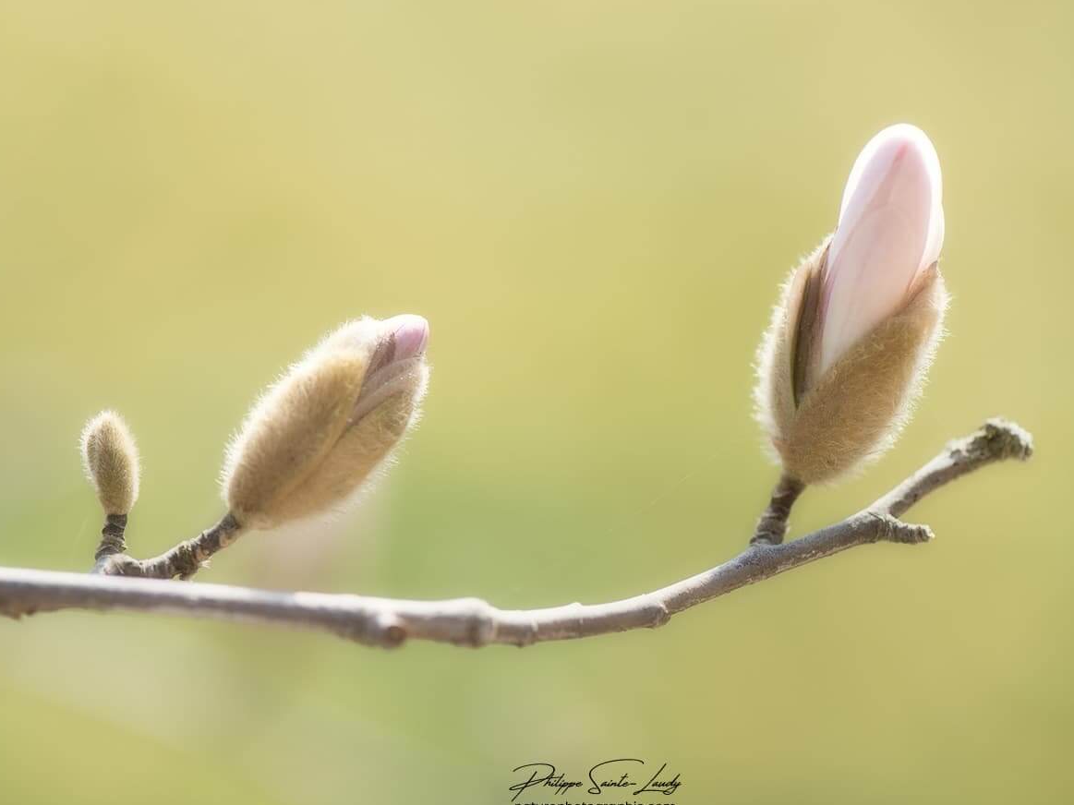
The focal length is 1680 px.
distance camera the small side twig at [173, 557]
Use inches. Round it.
8in

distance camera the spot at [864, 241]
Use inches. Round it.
9in

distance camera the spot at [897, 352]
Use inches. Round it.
9in

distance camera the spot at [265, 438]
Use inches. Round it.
8in

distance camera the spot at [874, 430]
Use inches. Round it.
9in

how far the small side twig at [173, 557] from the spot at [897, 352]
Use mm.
96mm

